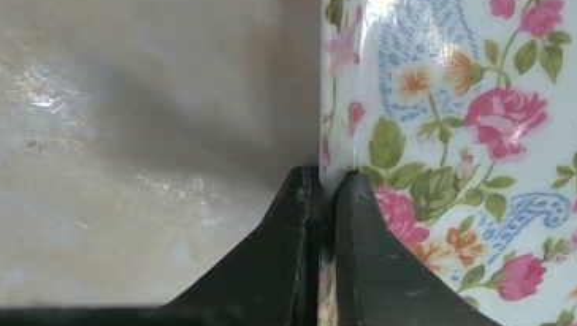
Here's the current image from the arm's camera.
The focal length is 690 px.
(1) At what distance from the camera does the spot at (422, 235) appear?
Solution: 16.3 cm
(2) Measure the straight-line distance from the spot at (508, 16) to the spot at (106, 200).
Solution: 9.0 cm
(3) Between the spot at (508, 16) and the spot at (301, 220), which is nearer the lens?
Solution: the spot at (301, 220)
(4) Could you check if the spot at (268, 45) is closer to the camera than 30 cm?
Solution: yes
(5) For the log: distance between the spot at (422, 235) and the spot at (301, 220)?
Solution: 6.0 cm
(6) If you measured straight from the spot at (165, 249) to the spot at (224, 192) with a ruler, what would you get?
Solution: 1.9 cm
